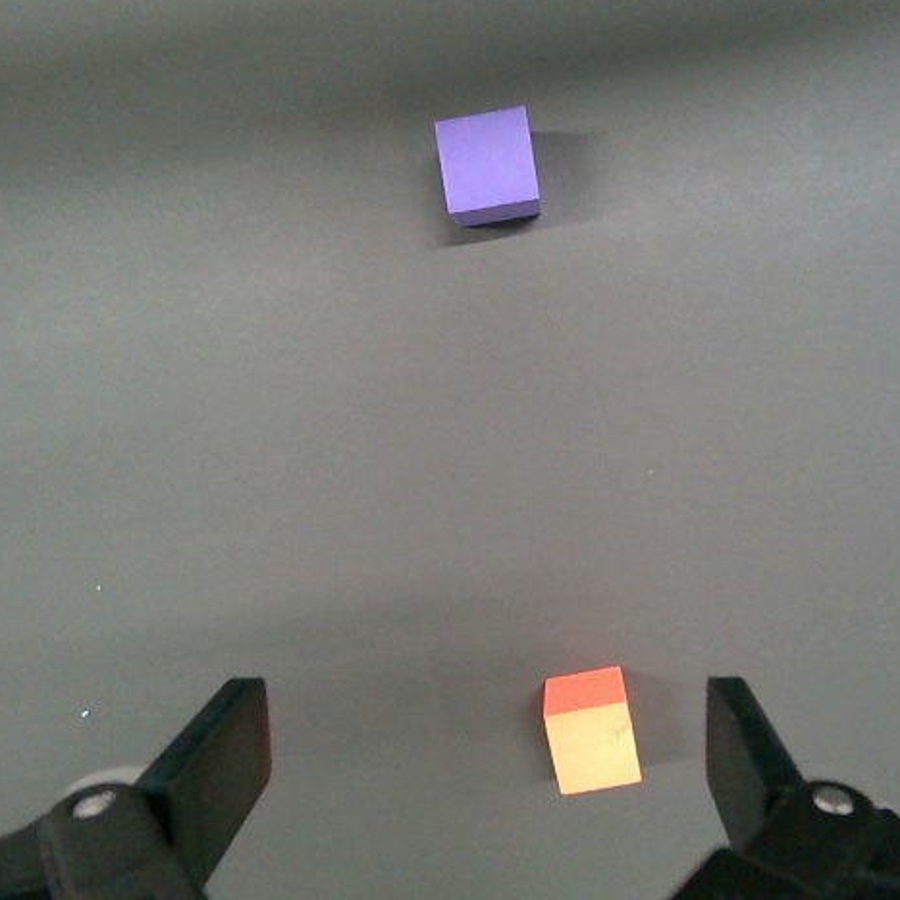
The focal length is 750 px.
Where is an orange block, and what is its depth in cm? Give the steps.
Location: (586, 717)
Opposite edges: (579, 673), (600, 788)
Apparent size = sqrt((600 - 579)**2 + (788 - 673)**2) = 117 px
Real size ~ 8.4 cm
Depth = focal length * real size / apparent size = 750 * 8.4 / 117 = 53.8 cm
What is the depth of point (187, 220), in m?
0.57
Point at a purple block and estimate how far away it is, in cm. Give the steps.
Location: (488, 168)
Opposite edges: (480, 114), (497, 221)
Apparent size = sqrt((497 - 480)**2 + (221 - 114)**2) = 108 px
Real size ~ 7.0 cm
Depth = focal length * real size / apparent size = 750 * 7.0 / 108 = 48.6 cm
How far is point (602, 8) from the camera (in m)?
0.53
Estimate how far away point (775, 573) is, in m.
0.57
